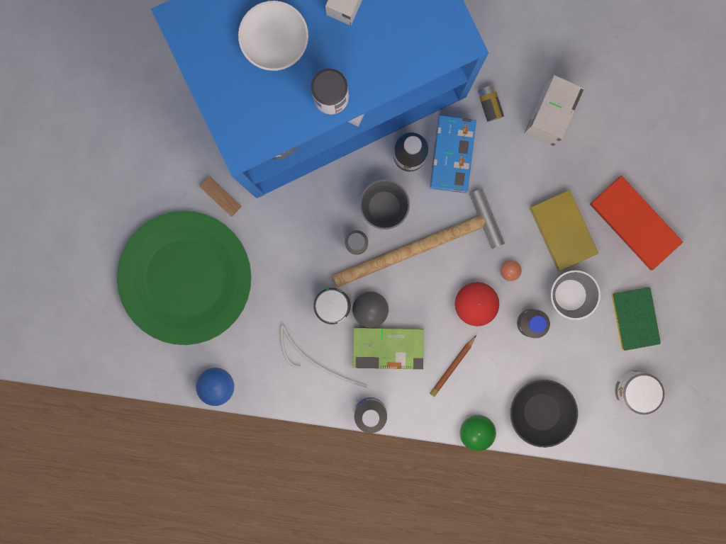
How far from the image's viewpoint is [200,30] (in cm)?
265.3

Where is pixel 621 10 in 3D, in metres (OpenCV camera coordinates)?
(0.478, -0.483, 3.254)

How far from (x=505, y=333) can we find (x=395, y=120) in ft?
1.449

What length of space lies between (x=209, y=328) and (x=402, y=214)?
412 mm

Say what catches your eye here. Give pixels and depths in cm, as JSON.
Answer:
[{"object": "bottle", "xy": [356, 242], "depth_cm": 313.6}, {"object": "box", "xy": [636, 223], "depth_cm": 321.7}]

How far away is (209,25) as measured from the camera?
2.653 m

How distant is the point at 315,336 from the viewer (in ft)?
10.654

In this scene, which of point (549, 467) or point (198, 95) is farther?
point (549, 467)

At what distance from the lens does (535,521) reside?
406.4cm

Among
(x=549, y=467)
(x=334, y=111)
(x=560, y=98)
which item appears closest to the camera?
(x=334, y=111)

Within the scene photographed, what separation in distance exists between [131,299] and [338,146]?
474 millimetres

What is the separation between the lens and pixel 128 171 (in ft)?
10.669

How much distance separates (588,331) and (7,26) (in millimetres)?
1212

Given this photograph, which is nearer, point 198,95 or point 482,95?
point 198,95

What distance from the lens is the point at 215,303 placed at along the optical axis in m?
3.244

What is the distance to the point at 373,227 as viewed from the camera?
3.153 m

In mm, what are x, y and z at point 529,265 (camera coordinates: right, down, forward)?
(307, -12, 3248)

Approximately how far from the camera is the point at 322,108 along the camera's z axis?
8.454 ft
